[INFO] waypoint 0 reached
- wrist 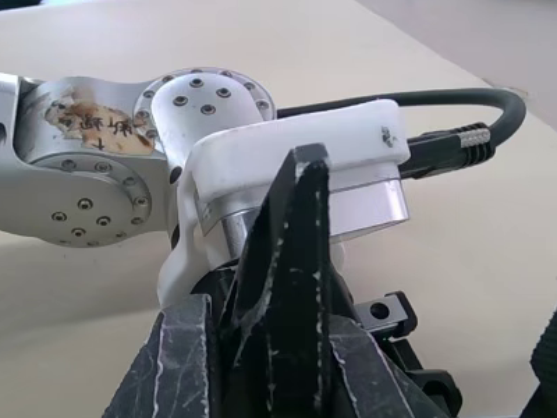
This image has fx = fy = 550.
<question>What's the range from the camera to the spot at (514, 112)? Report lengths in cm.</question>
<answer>About 14.9cm</answer>
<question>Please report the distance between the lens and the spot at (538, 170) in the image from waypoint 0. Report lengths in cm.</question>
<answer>About 31.8cm</answer>
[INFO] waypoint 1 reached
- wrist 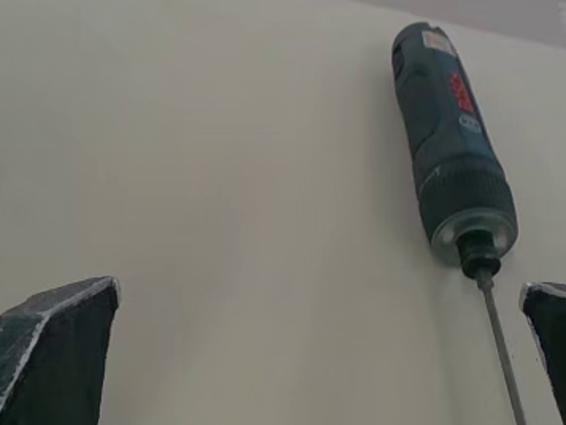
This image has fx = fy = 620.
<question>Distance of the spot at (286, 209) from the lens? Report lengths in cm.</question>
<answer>About 28.1cm</answer>
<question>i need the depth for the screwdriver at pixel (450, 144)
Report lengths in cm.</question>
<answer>About 27.6cm</answer>
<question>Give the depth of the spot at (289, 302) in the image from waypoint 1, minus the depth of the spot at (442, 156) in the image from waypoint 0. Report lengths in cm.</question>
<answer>11.0cm</answer>
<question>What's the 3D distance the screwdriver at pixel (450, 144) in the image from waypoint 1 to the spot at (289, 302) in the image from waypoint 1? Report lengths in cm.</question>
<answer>About 10.1cm</answer>
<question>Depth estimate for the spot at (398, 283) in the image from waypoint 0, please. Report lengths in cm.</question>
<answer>About 24.4cm</answer>
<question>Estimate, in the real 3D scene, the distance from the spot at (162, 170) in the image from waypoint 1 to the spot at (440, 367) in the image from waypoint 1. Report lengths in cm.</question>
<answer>About 14.9cm</answer>
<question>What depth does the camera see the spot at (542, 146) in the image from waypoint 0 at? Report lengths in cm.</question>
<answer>About 33.8cm</answer>
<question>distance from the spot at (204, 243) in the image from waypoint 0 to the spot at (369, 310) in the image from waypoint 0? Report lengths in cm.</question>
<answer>About 6.4cm</answer>
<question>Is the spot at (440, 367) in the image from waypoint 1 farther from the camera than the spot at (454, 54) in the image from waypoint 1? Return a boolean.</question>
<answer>False</answer>
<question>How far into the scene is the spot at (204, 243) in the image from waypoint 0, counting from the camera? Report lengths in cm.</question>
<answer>About 14.0cm</answer>
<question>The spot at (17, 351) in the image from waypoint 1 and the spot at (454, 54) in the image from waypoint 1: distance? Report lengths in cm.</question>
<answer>About 31.9cm</answer>
